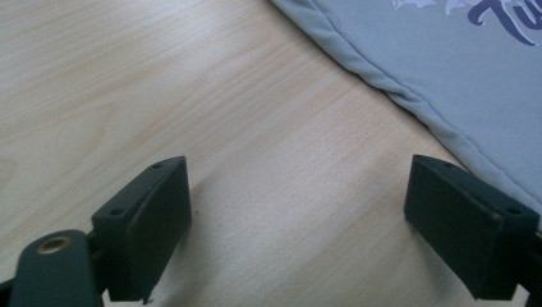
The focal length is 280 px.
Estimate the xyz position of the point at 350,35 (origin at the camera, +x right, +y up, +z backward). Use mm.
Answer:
(41, 61, -142)

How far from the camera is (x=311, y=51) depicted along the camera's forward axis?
5.63 inches

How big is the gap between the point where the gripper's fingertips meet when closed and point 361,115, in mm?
41

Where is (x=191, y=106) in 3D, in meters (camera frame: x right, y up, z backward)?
(-0.036, 0.021, -0.126)

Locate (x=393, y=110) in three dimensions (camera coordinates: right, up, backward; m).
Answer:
(0.055, 0.020, -0.126)

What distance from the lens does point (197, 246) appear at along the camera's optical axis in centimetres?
9.6

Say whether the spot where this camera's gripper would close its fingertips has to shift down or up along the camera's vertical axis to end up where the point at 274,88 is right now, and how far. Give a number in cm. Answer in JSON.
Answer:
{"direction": "up", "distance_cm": 3.8}

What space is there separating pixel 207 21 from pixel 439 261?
15.7cm

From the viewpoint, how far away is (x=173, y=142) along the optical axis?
116 mm

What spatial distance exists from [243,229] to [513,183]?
10.3cm

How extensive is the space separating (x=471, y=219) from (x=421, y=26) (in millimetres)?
125

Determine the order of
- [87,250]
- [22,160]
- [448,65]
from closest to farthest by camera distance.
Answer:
[87,250] → [22,160] → [448,65]

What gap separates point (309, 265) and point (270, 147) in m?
0.048

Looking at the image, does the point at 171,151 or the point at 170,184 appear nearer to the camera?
the point at 170,184

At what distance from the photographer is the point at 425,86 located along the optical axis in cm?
12.9

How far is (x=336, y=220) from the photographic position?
101mm

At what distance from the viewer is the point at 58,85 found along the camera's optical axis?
0.132m

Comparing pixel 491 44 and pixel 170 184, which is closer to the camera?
pixel 170 184

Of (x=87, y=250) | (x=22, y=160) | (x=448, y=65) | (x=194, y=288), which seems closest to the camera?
(x=87, y=250)

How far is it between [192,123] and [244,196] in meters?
0.041

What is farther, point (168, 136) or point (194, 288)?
point (168, 136)

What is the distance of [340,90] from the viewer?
131mm

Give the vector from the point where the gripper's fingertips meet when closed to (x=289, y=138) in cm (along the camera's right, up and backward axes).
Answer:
(-0.2, 1.4, -0.4)

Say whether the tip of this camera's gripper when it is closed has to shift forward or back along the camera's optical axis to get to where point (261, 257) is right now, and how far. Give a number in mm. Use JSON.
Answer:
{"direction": "back", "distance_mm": 19}

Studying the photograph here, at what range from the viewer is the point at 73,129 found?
11.9cm

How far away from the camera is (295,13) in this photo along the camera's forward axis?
14.3 cm
